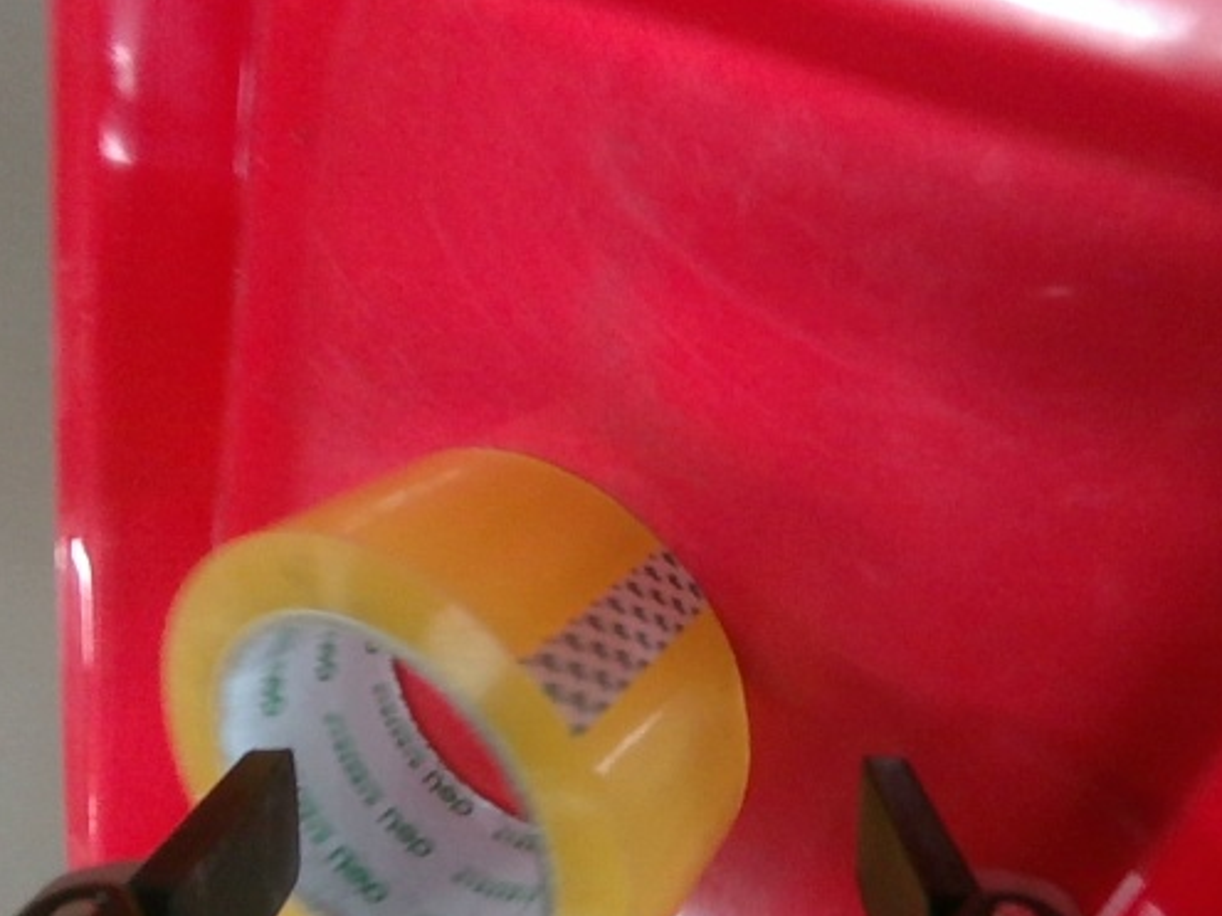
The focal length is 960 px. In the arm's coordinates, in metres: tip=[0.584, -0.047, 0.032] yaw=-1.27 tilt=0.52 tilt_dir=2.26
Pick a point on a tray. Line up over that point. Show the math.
Tray: at (966, 327)
Where the gripper would land: (587, 778)
Error right in the picture ≈ 0.051 m
Error up in the picture ≈ 0.077 m
Picture right, in the arm's axes = (cos(yaw), sin(yaw)) = (cos(-1.27), sin(-1.27)) = (0.296, -0.955)
Picture up, in the arm's axes = (-sin(yaw), cos(yaw)) = (0.955, 0.296)
Move = error right · picture right + error up · picture up = 0.051 · (0.296, -0.955) + 0.077 · (0.955, 0.296) = (0.089, -0.026) m
Goal = tip + move = (0.584, -0.047) + (0.089, -0.026) = (0.673, -0.073) m
Distance to move = √(0.089² + (-0.026)²) = 0.093 m
Lined up to begin with (within 0.02 m)? 0.093 ≥ 0.02, so no
